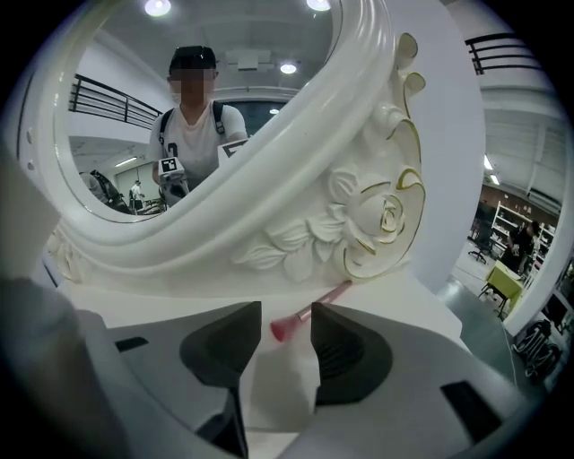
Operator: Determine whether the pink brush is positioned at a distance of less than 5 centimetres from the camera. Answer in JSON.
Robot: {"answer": false}
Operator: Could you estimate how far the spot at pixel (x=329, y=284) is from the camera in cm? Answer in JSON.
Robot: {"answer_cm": 14.7}
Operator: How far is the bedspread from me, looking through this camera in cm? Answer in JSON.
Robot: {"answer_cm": null}
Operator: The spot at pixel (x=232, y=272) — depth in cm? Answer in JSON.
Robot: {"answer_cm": 11.9}
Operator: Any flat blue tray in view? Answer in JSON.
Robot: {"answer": false}
